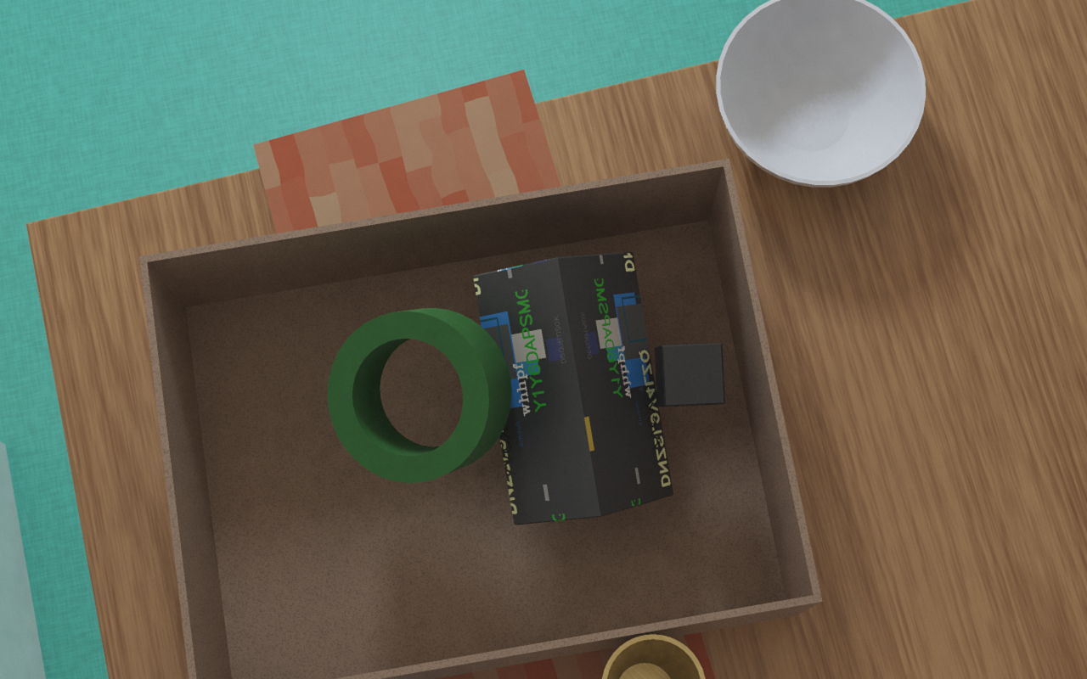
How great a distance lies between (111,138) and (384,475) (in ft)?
3.397

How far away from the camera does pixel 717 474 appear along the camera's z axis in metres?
1.176

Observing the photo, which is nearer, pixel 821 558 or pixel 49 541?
pixel 821 558

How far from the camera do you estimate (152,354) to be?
1.081 m

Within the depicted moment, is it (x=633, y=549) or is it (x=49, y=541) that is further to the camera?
(x=49, y=541)

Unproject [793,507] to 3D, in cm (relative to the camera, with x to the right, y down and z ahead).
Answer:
(16.1, 10.8, 105.9)

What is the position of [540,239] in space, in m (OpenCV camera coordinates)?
(-0.002, -0.073, 1.198)

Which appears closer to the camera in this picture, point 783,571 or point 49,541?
point 783,571

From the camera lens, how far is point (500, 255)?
1217mm

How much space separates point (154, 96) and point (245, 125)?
11.7 cm

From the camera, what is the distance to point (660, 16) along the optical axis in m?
1.991

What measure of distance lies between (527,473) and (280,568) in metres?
0.204

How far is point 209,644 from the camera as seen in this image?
108.8 cm

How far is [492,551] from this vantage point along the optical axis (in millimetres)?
1165

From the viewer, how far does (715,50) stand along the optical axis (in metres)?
1.980

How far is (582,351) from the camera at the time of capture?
106.5 cm

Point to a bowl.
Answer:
(820, 90)

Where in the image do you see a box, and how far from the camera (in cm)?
(576, 388), 105.8 cm

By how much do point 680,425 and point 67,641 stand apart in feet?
3.052
